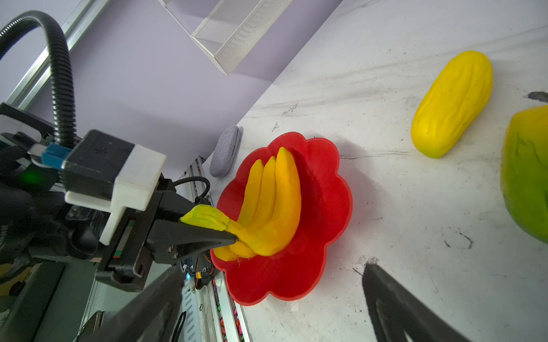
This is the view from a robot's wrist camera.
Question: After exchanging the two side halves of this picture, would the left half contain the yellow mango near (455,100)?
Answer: yes

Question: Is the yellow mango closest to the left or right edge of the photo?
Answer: right

